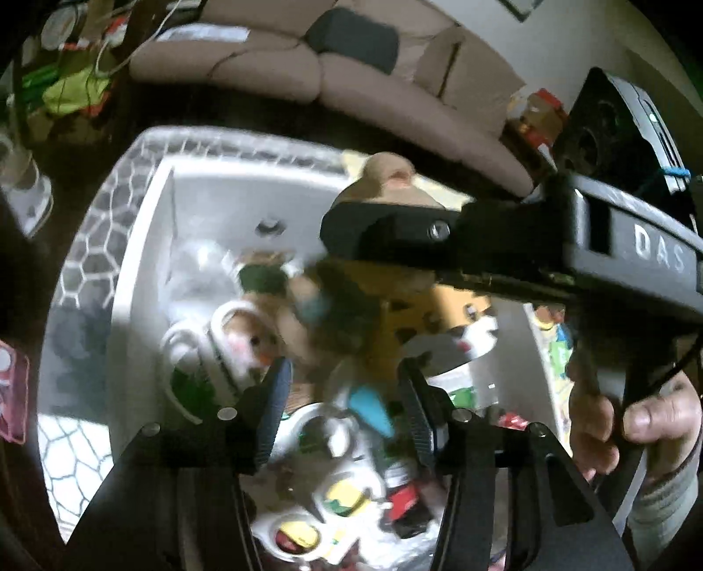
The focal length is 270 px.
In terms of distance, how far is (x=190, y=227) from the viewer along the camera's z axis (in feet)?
0.54

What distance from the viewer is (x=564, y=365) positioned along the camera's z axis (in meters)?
0.43

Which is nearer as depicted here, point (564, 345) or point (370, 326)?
point (370, 326)

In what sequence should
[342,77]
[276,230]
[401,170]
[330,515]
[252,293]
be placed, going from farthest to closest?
[342,77] > [276,230] > [252,293] > [330,515] > [401,170]

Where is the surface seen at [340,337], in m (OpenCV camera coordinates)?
(-0.003, 0.034, 0.198)

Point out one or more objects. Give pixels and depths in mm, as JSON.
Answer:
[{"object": "sofa", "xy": [272, 66], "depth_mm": 543}, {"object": "white bin", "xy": [145, 282], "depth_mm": 106}]

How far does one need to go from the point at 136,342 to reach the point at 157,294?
4.5 centimetres

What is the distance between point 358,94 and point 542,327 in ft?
2.65

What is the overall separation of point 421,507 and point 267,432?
18.0 centimetres

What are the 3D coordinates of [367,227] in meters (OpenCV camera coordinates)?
(0.007, -0.019, 0.081)

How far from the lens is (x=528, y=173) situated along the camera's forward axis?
47.57 inches

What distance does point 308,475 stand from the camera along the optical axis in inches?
5.16

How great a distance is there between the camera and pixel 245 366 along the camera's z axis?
15.7cm

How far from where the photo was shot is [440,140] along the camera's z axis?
0.86m

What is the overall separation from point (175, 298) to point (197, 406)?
68 mm

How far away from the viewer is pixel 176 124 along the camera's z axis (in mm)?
607

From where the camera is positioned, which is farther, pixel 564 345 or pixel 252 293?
pixel 564 345

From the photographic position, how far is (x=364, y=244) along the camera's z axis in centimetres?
8.2
